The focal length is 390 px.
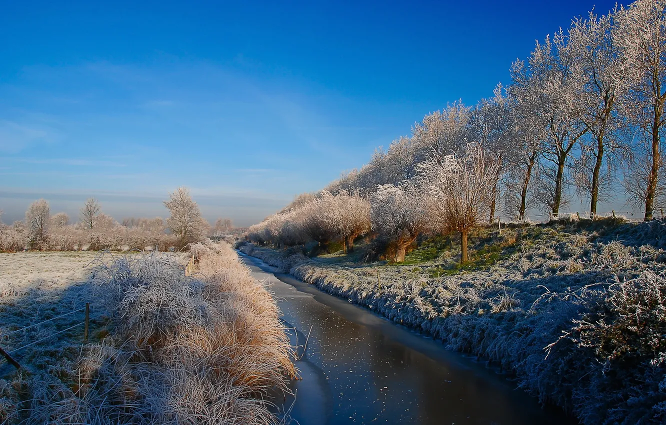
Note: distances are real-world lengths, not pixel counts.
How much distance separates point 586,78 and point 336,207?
19.3 m

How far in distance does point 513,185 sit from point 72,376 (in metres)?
22.7

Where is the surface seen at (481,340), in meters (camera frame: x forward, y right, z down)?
(10.69, 4.05, 3.49)

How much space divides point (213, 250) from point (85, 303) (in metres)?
12.8

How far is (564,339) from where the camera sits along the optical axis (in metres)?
7.29

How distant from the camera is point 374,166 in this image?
45625 mm

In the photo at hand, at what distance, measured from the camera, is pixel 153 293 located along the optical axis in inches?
322

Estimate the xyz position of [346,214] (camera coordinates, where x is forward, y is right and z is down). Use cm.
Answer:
(3153, 111, 14)

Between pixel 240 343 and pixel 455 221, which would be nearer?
pixel 240 343

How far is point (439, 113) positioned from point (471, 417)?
104ft

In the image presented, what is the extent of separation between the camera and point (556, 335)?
7.44m

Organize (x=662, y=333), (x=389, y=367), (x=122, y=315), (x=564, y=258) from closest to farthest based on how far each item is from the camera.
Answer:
(x=662, y=333)
(x=122, y=315)
(x=389, y=367)
(x=564, y=258)

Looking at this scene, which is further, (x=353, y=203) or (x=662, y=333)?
(x=353, y=203)

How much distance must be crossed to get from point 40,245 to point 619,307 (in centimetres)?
3861

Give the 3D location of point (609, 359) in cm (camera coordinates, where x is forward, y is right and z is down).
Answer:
(621, 439, 234)

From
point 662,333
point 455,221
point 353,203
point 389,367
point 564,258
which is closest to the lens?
point 662,333

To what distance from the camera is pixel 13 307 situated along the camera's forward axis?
381 inches

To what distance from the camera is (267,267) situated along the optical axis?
3553 centimetres

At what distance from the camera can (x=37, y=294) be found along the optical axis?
36.6 ft

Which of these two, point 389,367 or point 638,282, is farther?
point 389,367

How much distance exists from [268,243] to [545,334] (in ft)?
180

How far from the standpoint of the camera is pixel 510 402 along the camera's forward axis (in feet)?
25.8

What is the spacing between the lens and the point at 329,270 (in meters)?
25.1
